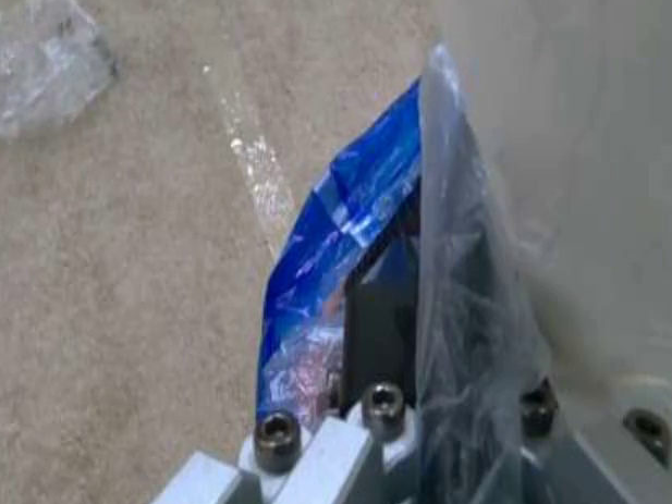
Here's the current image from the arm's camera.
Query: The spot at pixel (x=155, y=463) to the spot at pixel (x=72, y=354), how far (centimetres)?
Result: 10.3 centimetres
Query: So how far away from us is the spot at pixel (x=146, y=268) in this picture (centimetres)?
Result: 51.1 centimetres
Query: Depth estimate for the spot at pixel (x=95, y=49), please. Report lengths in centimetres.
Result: 57.0 centimetres
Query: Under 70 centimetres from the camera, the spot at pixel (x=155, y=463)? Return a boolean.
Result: true
